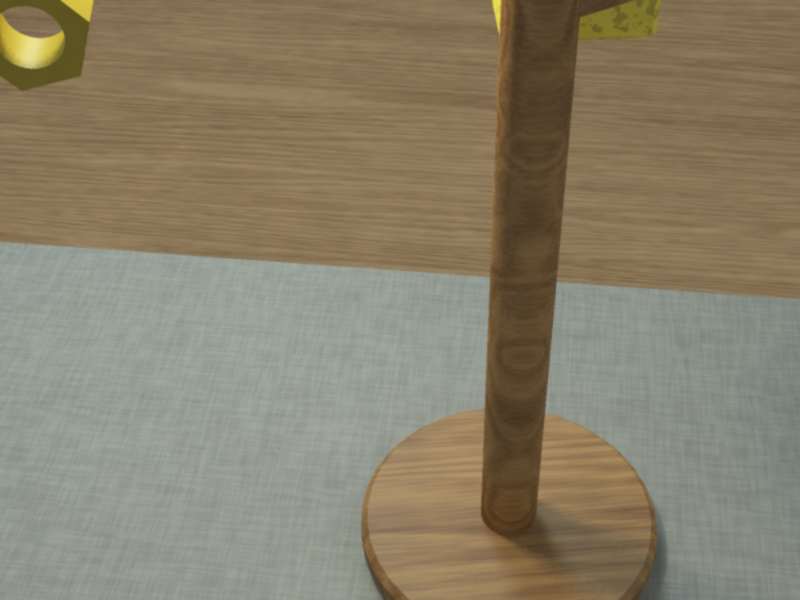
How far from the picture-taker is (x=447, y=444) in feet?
1.907

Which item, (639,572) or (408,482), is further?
(408,482)

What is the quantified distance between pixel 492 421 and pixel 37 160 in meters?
1.774

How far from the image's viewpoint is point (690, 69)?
2292mm

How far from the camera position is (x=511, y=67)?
1.268 feet

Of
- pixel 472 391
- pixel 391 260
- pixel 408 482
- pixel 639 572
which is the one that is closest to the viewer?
pixel 639 572

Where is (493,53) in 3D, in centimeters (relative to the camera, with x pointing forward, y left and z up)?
(234.6, -17.6, 46.5)

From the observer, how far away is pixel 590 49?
2.349 meters

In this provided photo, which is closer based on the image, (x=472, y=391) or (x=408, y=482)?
(x=408, y=482)

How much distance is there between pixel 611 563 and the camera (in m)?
0.531

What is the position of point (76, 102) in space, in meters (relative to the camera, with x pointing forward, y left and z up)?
(2.251, 0.585, 0.357)

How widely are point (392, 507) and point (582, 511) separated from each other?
0.276 feet

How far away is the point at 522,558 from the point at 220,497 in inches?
5.69

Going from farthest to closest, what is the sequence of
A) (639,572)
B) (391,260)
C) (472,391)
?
1. (391,260)
2. (472,391)
3. (639,572)

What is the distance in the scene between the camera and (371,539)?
1.779 feet

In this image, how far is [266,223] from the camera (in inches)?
78.14

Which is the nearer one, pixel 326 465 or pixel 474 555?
pixel 474 555

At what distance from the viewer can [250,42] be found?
2.392 m

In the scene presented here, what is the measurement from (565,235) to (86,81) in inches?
37.78

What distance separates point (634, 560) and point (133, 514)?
22.7 centimetres

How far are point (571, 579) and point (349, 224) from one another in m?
1.481

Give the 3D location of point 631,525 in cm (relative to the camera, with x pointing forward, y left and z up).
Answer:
(54.5, -10.1, -9.9)

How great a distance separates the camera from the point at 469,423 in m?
0.591
